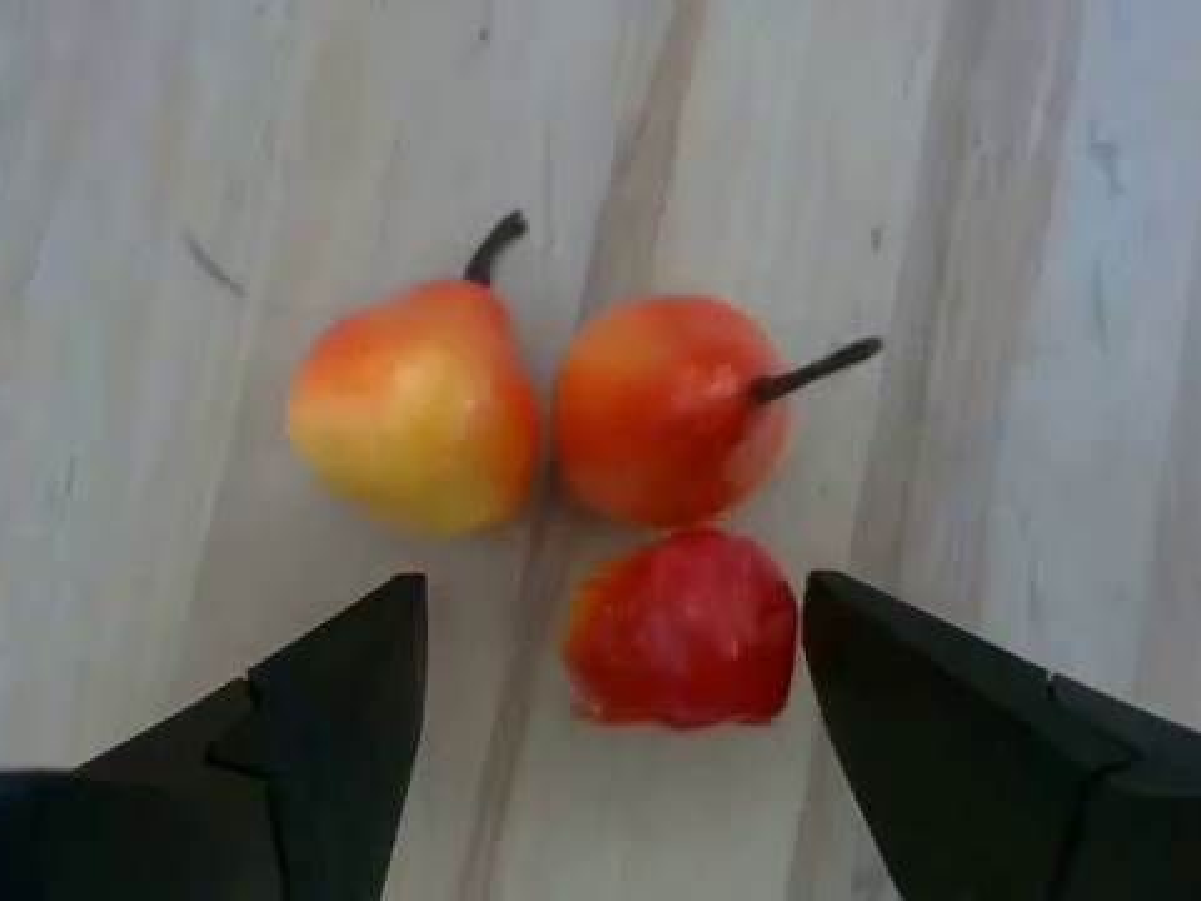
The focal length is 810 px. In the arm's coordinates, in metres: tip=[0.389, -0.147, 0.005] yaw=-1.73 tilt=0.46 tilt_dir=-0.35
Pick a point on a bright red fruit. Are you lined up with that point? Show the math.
Bright red fruit: at (684, 621)
Where the gripper would land: (611, 599)
Gap right in the image ≈ 0.005 m
Gap up in the image ≈ -0.001 m
Image right, in the arm's axes = (cos(yaw), sin(yaw)) = (cos(-1.73), sin(-1.73)) = (-0.159, -0.987)
Image up, in the arm's axes = (-sin(yaw), cos(yaw)) = (0.987, -0.159)
Move = gap right × image right + gap up × image up = 0.005 × (-0.159, -0.987) + (-0.001) × (0.987, -0.159) = (-0.002, -0.005) m
Goal = tip + move = (0.389, -0.147) + (-0.002, -0.005) = (0.387, -0.152) m
Length of the move = √((-0.002)² + (-0.005)²) = 0.005 m
Lined up (within 0.02 m)? 0.005 < 0.02, so yes
